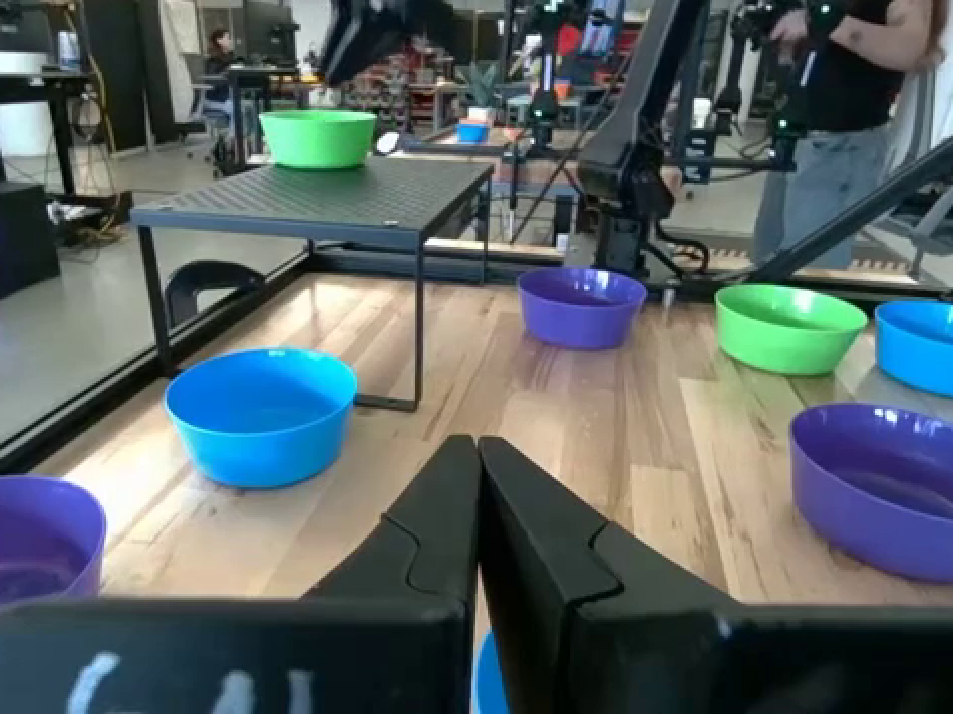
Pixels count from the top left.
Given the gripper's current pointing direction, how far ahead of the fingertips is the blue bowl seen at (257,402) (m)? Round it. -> Something like 0.32 m.
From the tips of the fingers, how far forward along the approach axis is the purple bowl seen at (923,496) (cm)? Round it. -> The purple bowl seen at (923,496) is 24 cm ahead.
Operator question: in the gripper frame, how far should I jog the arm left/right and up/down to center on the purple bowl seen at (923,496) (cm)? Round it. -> The in-plane displacement from the gripper axis to the purple bowl seen at (923,496) amounts to 29 cm to the right and 15 cm down.
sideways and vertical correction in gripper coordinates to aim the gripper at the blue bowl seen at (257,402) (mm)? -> Aligning the claw with the blue bowl seen at (257,402) in the end effector's frame takes 130 mm to the left and 130 mm down.
